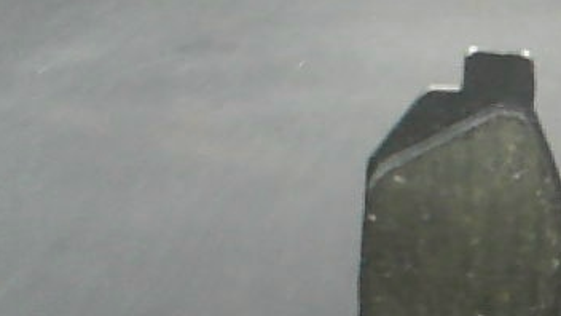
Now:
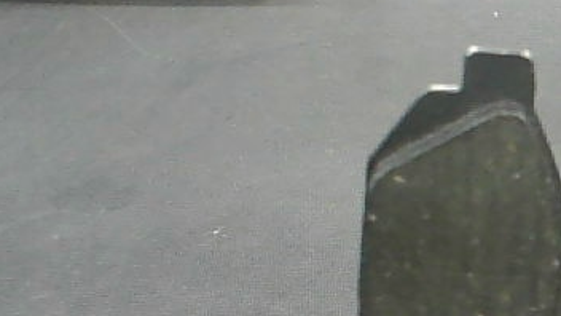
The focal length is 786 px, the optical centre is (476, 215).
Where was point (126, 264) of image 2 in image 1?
[241, 81]
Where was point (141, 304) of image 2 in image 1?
[258, 99]
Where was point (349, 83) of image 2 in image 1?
out of view
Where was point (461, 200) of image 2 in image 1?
moved
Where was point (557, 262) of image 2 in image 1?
moved
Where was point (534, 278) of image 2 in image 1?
moved
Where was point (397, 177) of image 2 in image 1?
moved
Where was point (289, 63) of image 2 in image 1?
out of view
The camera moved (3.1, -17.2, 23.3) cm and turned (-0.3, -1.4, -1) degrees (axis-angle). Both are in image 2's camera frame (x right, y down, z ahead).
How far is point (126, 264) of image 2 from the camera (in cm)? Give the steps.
Same point in image 1: (241, 81)
Lens distortion: small
Without the rotation = (241, 81) rotated by (0.3, 1.4, 1) degrees = (264, 74)
Parallax in y = 74 - 264 = -190 px
Pixels from centre = 74 - 215 = -141 px
Depth = (focal length · move down - pixels from centre · move ahead) / parallax = (786 · (-17.2) - (-141) · 23.3) / (-190) = (-13519.2 - (-3285.3)) / (-190) = -10233.9 / (-190) = 53.9 cm
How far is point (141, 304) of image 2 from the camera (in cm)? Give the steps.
Same point in image 1: (258, 99)
Lens distortion: small
Without the rotation = (258, 99) rotated by (0.3, 1.4, 1) degrees = (280, 92)
Parallax in y = 92 - 304 = -212 px
Pixels from centre = 92 - 215 = -123 px
Depth = (focal length · move down - pixels from centre · move ahead) / parallax = (786 · (-17.2) - (-123) · 23.3) / (-212) = (-13519.2 - (-2865.9)) / (-212) = -10653.3 / (-212) = 50.3 cm
